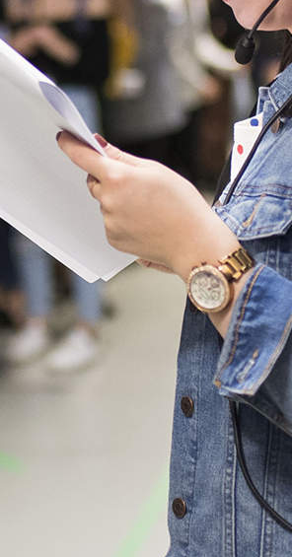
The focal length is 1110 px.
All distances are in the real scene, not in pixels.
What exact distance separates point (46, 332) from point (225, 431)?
3.93m

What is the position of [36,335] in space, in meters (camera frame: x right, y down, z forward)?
(-0.46, 0.24, 4.75)

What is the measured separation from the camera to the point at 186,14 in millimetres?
6911

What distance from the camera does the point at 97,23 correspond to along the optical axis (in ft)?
14.9

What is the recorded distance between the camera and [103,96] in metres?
4.83

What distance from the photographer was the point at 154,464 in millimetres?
3681

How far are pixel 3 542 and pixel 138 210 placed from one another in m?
2.41

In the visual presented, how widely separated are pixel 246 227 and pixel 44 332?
3908 millimetres

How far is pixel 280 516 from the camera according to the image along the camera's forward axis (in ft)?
3.06

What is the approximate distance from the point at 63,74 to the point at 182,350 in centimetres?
369

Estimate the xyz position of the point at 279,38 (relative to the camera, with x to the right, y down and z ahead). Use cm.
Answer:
(18, -32, 144)

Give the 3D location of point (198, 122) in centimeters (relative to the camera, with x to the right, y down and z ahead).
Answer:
(38, -113, 798)

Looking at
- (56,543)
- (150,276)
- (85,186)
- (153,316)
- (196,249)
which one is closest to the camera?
(196,249)

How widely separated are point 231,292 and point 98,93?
390cm

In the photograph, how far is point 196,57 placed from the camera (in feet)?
23.4

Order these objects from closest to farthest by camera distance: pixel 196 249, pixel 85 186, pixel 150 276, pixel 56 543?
pixel 196 249 < pixel 85 186 < pixel 56 543 < pixel 150 276

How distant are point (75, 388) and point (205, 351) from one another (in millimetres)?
3493

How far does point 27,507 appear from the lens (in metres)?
3.37

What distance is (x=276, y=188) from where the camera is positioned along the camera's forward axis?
910mm

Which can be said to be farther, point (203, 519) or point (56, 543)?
point (56, 543)

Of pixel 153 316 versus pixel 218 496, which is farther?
pixel 153 316

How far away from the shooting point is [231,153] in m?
1.11

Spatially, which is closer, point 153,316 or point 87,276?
point 87,276
